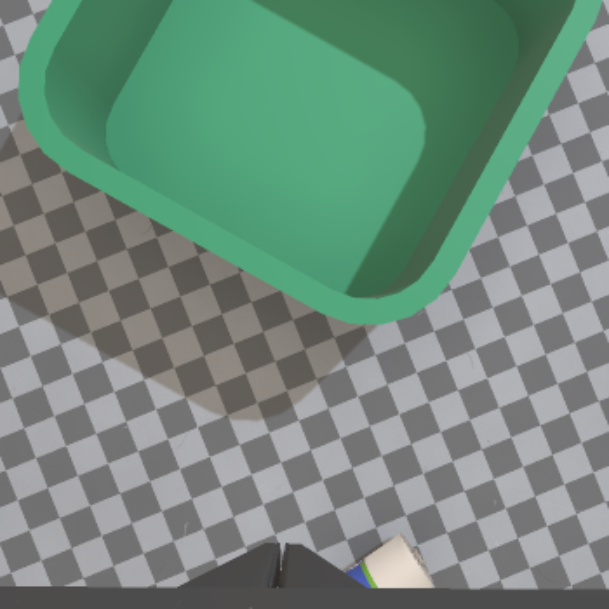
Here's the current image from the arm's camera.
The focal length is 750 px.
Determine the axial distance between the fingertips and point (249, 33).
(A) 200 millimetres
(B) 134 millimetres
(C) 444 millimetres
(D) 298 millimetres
(B)
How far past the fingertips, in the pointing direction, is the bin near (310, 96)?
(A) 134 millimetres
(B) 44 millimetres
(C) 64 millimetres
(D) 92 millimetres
(A)
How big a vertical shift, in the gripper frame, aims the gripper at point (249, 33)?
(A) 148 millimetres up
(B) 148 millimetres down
(A)
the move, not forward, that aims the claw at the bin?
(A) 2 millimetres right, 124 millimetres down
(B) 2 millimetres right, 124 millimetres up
(B)
